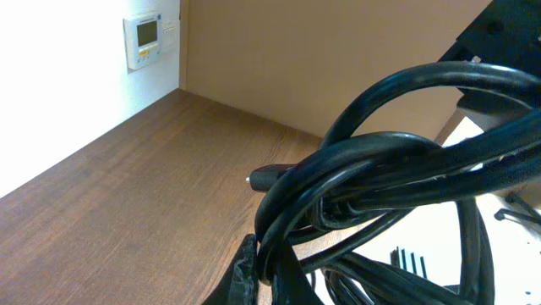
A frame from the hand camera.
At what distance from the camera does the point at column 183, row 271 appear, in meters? 0.465 meters
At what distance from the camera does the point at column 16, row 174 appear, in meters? 0.512 meters
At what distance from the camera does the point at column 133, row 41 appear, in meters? 0.671 meters
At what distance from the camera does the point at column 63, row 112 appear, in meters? 0.564 meters
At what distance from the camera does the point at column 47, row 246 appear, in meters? 0.449 meters
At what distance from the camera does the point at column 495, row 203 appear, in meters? 2.210 meters
